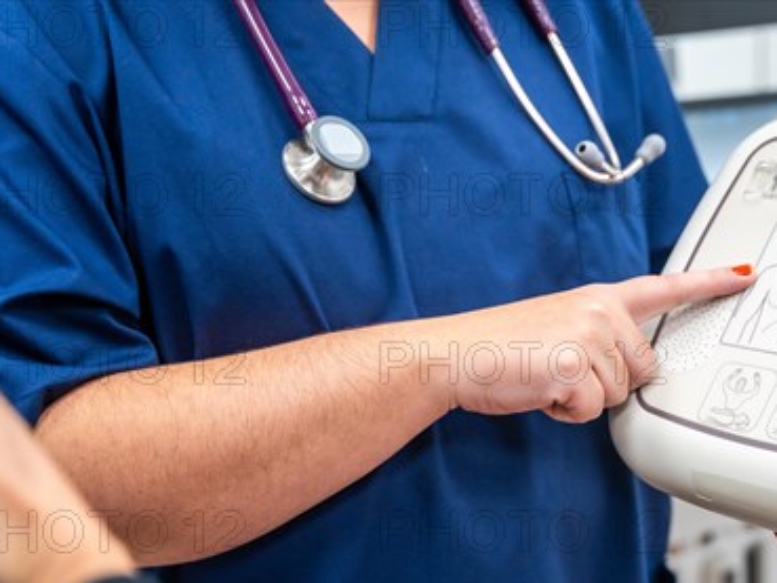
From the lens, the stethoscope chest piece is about 107.3 cm away.
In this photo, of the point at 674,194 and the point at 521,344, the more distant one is the point at 674,194.
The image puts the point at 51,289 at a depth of 100.7 cm.
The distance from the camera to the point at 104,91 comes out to 105.5 cm.
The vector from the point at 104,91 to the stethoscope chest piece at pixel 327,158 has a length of 12.4 cm.
